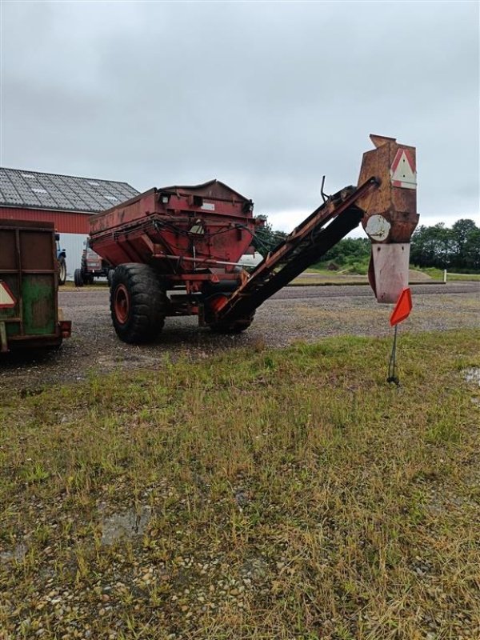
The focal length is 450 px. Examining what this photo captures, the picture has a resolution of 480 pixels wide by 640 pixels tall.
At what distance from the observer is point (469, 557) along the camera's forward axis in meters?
2.08

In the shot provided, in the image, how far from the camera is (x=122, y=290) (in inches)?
287

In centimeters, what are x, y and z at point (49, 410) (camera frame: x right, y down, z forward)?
(-172, 81, 403)

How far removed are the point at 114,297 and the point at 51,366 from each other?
2.14 meters

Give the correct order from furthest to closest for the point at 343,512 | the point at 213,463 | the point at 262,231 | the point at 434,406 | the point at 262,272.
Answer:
the point at 262,231 > the point at 262,272 > the point at 434,406 > the point at 213,463 > the point at 343,512

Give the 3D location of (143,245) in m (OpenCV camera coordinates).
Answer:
(-1.57, -1.22, 7.29)

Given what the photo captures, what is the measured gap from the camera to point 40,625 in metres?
1.75

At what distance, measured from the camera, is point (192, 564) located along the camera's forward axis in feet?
6.79

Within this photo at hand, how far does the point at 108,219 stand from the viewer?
335 inches

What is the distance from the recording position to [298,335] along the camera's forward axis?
819cm

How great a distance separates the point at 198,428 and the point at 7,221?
12.3ft

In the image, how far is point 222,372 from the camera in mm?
5312

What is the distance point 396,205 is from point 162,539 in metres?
3.68

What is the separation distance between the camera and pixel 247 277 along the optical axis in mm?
6770

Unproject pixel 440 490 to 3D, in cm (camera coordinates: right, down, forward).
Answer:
(119, 101, 266)

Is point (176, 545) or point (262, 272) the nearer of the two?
point (176, 545)

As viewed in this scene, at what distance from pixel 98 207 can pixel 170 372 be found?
83.5ft

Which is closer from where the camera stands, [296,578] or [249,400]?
[296,578]

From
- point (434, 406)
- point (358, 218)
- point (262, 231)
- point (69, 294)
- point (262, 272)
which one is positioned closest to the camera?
point (434, 406)

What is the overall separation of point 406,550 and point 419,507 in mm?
403

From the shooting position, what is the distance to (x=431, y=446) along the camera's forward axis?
3.21m

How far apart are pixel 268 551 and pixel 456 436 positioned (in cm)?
190

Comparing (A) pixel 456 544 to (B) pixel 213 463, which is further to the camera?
(B) pixel 213 463
